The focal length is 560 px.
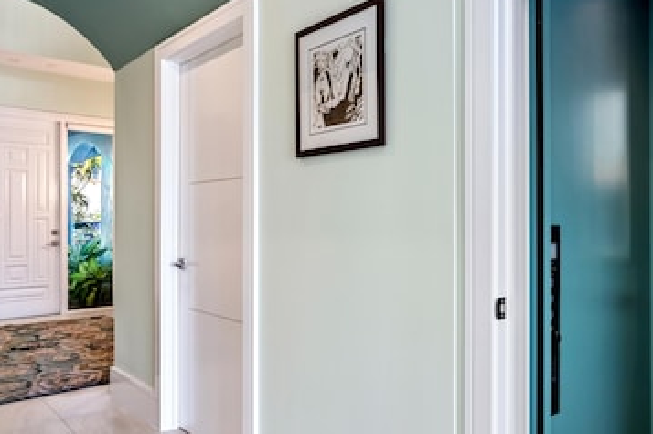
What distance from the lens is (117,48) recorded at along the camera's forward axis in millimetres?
3495

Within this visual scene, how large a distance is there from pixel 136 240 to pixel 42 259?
3.93 metres

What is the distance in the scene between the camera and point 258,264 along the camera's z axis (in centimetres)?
230

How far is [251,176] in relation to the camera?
2308 mm

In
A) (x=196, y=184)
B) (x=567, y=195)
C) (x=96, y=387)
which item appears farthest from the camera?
(x=96, y=387)

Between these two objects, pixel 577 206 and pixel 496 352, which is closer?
pixel 496 352

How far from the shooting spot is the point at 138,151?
11.3ft

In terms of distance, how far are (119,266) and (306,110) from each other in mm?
2190

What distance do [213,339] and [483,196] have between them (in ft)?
6.19

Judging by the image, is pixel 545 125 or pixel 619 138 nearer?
pixel 545 125

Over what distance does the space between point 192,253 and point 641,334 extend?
217 centimetres

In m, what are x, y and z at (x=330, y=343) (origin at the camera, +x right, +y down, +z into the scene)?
(0.02, 0.43, 1.93)

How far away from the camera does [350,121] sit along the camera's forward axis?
1.80m

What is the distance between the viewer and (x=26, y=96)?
6.64 meters

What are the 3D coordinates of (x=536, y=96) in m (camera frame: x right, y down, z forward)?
(0.56, -0.32, 1.44)

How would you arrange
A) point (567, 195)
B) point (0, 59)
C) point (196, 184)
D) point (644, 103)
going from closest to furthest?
point (567, 195), point (644, 103), point (196, 184), point (0, 59)

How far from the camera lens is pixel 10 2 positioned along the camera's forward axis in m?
5.81

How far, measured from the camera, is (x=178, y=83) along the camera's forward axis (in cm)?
315

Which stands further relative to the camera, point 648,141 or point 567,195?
point 648,141

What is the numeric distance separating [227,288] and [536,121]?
1757 millimetres

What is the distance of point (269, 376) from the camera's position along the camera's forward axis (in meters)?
2.24

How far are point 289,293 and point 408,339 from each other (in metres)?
0.63

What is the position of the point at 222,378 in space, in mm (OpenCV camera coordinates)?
(-497, 786, 2778)
